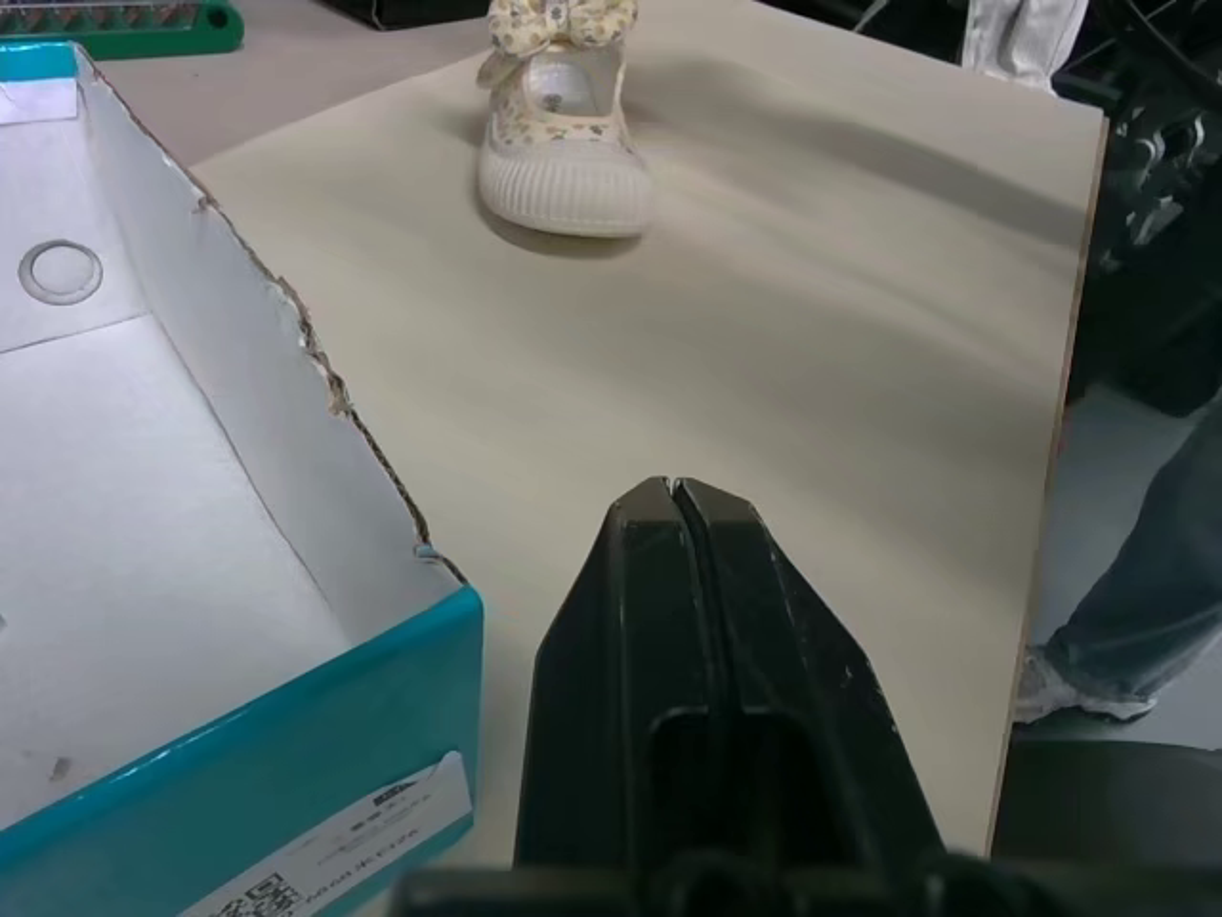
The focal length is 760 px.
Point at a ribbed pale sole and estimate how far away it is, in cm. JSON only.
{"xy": [583, 190], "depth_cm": 31.9}
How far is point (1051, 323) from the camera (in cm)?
34.8
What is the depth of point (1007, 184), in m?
0.457
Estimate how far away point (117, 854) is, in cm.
8.7
